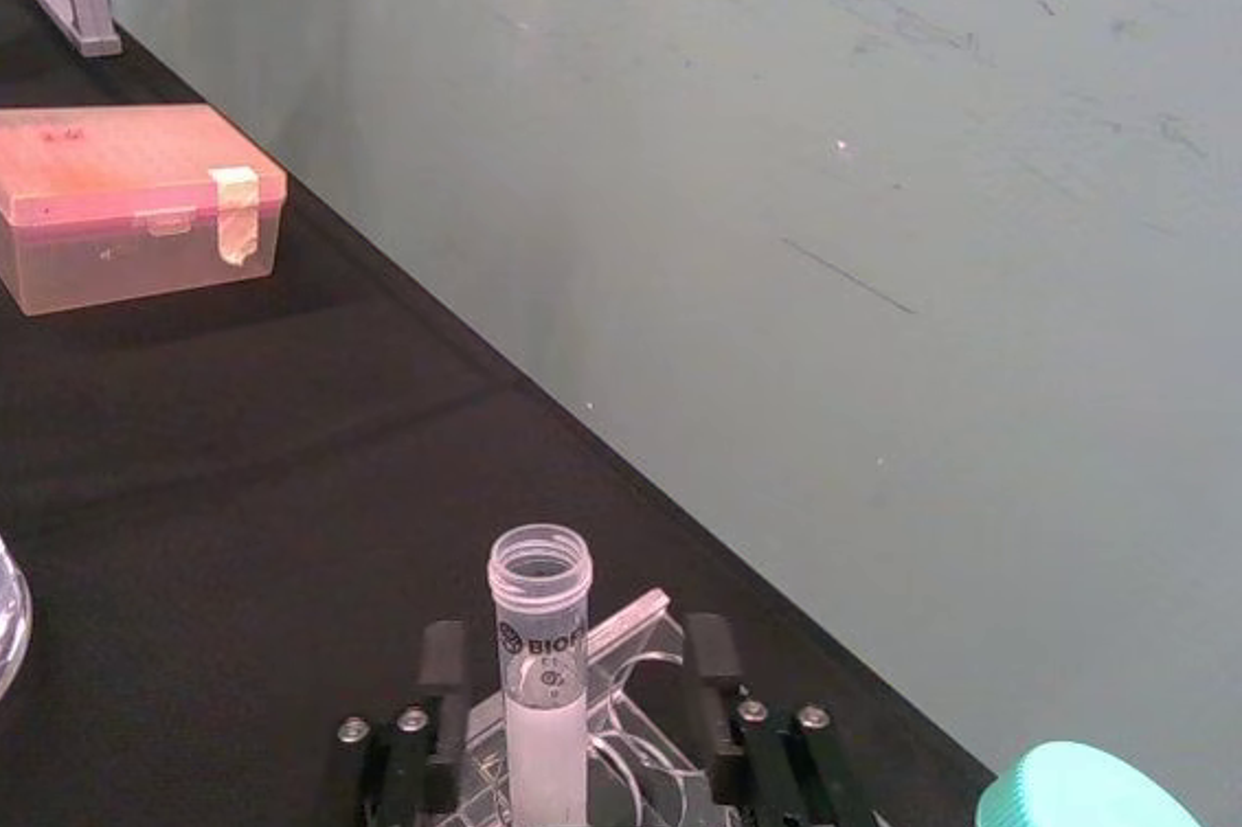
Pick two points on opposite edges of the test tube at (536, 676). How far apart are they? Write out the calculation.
True size ~ 1.6 cm
Endpoints: (500, 680), (587, 672)
Size in the image = sqrt((587 - 500)**2 + (680 - 672)**2) = 87 px
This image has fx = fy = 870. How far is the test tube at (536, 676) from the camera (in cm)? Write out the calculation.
Distance = focal length * true size / size in the image = 870 * 1.6 / 87 = 16.0 cm
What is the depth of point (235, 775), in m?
0.226
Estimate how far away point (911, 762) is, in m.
0.285
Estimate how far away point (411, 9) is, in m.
0.910
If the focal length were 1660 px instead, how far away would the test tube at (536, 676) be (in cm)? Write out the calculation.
Distance = focal length * true size / size in the image = 1660 * 1.6 / 87 = 30.5 cm
